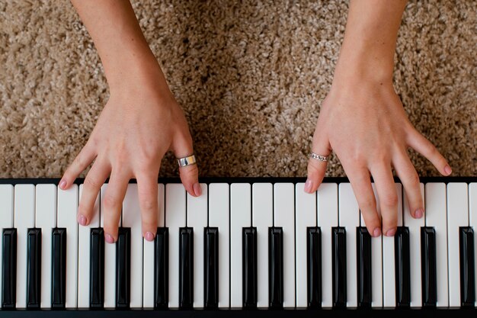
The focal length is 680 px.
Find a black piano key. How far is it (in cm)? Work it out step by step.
Position in the image: (211, 268)
Endpoints: (211, 227), (211, 307)
Span in pixels = 307 - 227 = 80 px
True span ≈ 8.7 cm
Depth = focal length × true span / span in pixels = 680 × 8.7 / 80 = 73.9 cm
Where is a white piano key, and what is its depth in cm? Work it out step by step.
Position in the image: (350, 239)
Endpoints: (346, 182), (353, 306)
Span in pixels = √((353 - 346)² + (306 - 182)²) = 124 px
True span ≈ 13.5 cm
Depth = focal length × true span / span in pixels = 680 × 13.5 / 124 = 74.0 cm
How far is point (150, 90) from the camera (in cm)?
74.3
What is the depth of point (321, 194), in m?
0.743
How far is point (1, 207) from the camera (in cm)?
73.9
